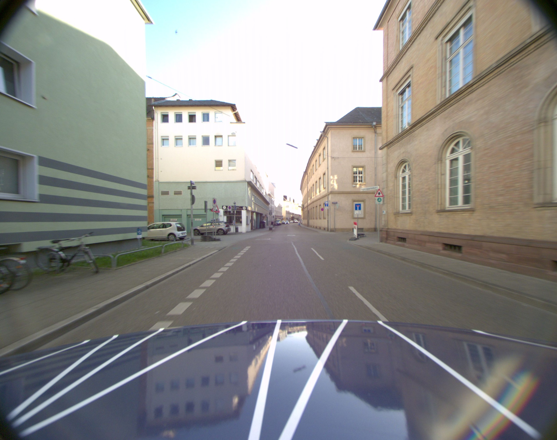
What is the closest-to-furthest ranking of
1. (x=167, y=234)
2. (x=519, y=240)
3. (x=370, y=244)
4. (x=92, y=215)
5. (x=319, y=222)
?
(x=519, y=240) < (x=92, y=215) < (x=370, y=244) < (x=167, y=234) < (x=319, y=222)

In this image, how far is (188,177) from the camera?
24.0 meters

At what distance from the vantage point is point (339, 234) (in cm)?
2001

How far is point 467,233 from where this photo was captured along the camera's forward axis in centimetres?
660

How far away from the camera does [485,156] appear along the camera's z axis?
6020 millimetres

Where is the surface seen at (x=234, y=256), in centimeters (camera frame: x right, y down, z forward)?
(-210, 162, 920)

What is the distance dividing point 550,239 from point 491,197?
5.60ft

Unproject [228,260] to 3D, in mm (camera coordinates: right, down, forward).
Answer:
(-2176, 1638, 8307)

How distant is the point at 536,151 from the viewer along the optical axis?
4.79 meters

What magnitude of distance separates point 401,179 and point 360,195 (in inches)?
544

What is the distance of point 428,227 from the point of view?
8418 millimetres

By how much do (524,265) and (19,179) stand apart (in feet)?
45.8

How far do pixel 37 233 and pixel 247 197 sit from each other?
1883 cm

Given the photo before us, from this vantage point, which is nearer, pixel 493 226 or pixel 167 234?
pixel 493 226

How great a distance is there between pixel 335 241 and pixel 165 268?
10872 millimetres

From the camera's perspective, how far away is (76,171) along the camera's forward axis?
6.92 m

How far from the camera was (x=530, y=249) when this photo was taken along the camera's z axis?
192 inches

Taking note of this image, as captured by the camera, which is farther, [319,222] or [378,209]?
[319,222]

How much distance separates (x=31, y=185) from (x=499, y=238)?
1365 centimetres

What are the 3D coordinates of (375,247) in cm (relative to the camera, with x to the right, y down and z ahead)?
(536, 139, 1087)

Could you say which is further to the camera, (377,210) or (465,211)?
(377,210)

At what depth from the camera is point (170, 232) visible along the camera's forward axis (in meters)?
14.6

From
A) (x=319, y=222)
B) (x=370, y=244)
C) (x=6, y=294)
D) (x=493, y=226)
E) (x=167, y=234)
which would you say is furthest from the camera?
(x=319, y=222)
